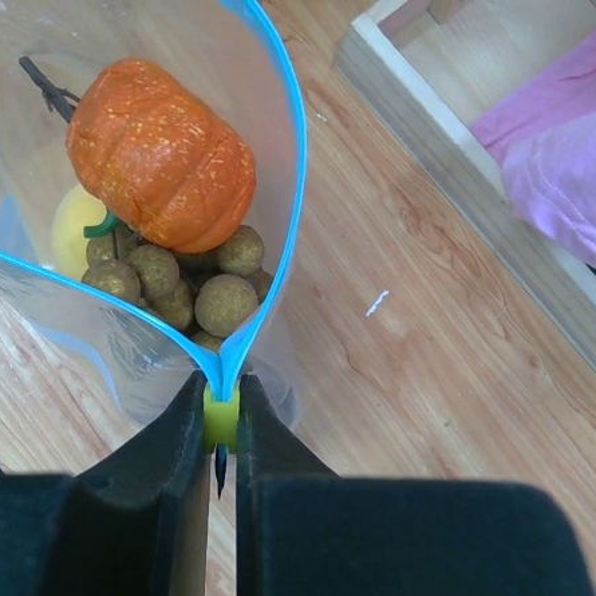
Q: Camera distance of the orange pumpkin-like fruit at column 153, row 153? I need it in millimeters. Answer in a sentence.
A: The z-distance from the camera to the orange pumpkin-like fruit at column 153, row 153 is 175 millimeters.
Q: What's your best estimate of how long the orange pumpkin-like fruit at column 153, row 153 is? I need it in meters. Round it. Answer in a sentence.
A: Based on the photo, the length of the orange pumpkin-like fruit at column 153, row 153 is estimated at 0.07 meters.
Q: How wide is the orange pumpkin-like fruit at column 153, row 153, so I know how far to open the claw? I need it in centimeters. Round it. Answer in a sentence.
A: The orange pumpkin-like fruit at column 153, row 153 is roughly 5 centimeters across.
